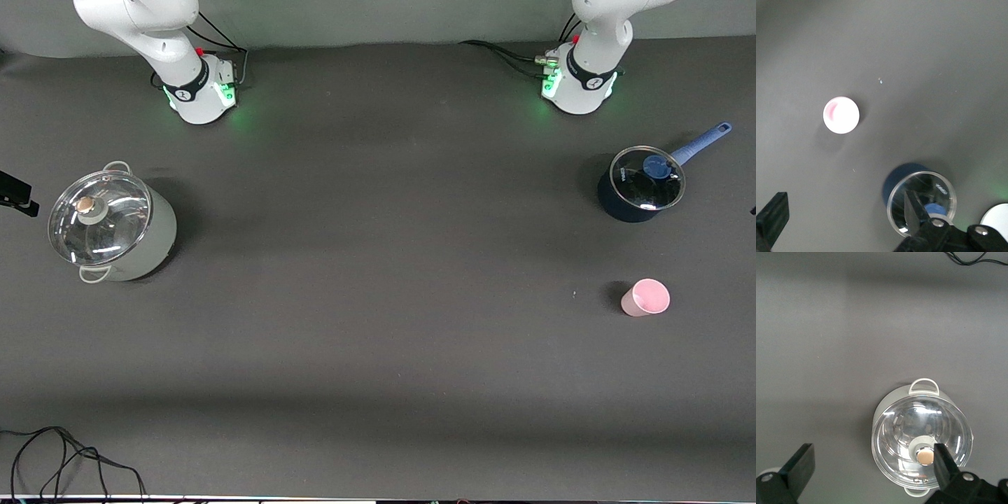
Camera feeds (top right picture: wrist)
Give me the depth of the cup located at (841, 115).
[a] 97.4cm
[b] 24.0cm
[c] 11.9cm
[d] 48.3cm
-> d
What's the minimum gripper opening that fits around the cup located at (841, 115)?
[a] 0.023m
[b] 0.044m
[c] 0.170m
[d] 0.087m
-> d
